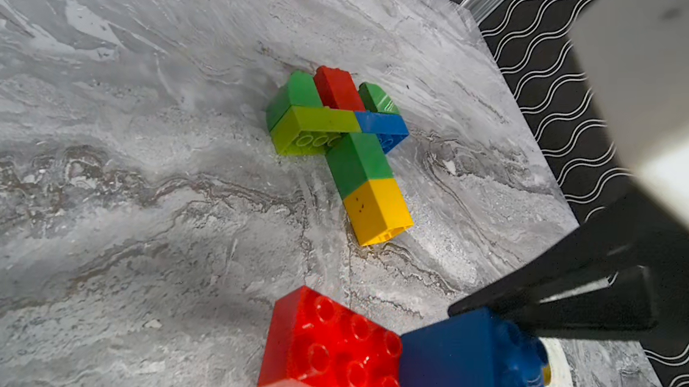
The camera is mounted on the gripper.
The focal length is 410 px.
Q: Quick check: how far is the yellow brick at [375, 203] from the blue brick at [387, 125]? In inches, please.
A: 3.3 in.
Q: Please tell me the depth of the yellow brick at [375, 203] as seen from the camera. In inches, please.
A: 11.8 in.
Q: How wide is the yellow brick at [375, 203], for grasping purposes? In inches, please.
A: 1.7 in.
